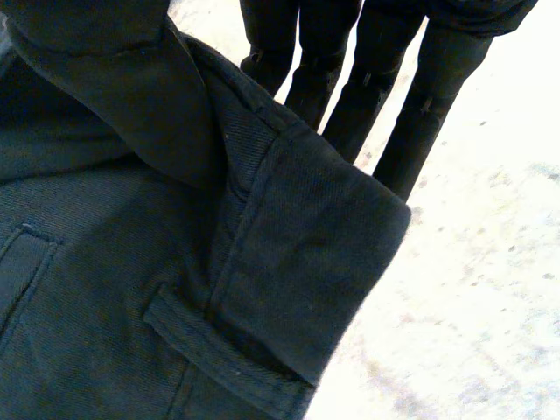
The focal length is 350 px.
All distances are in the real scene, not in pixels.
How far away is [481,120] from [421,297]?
30.0 centimetres

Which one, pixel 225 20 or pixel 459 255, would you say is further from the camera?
pixel 225 20

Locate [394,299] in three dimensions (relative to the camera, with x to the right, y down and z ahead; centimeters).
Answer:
(19.4, 15.3, 57.0)

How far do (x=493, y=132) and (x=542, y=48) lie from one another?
0.472 feet

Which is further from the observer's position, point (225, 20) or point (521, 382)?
point (225, 20)

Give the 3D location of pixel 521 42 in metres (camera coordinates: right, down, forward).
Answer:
(0.386, -0.260, 0.538)

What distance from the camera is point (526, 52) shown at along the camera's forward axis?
0.534 metres

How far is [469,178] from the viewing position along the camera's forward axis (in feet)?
1.795

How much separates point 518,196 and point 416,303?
22.6 cm

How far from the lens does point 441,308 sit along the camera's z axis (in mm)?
542

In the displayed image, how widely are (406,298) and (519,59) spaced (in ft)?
1.372

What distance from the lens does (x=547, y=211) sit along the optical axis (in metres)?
0.504

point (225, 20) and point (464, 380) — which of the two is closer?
point (464, 380)

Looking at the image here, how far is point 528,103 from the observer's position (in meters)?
0.526

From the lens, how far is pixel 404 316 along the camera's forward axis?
0.561m

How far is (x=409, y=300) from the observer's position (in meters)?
0.561

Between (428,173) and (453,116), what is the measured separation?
10.2 centimetres

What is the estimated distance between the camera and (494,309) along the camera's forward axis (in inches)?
20.25

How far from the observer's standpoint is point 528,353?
49.3 cm

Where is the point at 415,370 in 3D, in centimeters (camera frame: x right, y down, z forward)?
(22.0, 26.1, 54.5)

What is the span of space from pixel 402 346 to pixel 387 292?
3.48 inches
